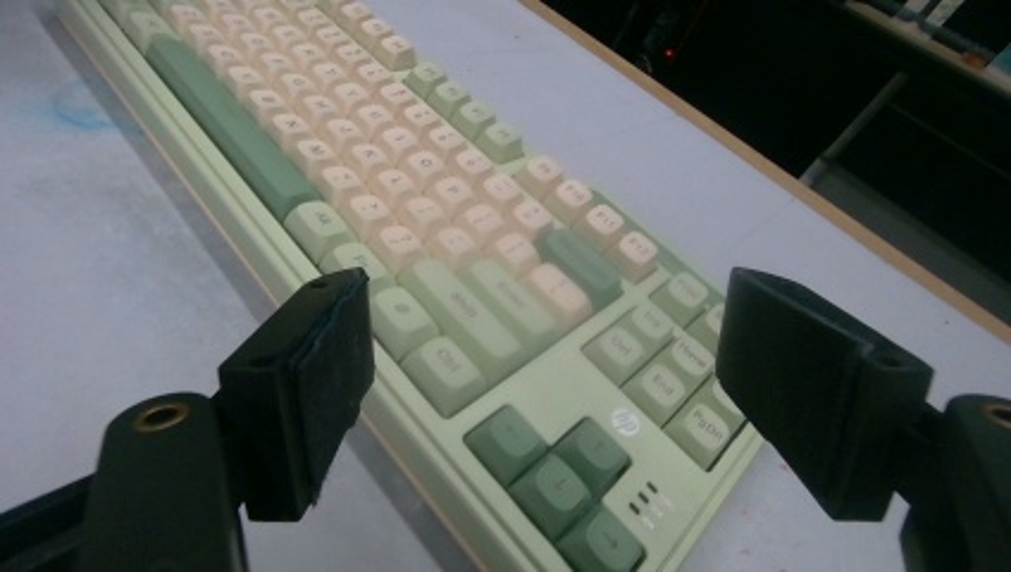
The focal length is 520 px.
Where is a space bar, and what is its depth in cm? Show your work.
Pixel: (280, 184)
Edge pixels: (212, 139), (244, 111)
Size in the image = sqrt((244 - 212)^2 + (139 - 111)^2) = 43 px
Real size: about 1.7 cm
Distance = focal length * real size / size in the image = 520 * 1.7 / 43 = 20.6 cm
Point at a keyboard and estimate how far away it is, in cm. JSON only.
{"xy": [559, 425], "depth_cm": 16.3}
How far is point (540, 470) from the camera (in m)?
0.14
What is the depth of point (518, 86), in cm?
38.3
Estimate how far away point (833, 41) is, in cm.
141.4
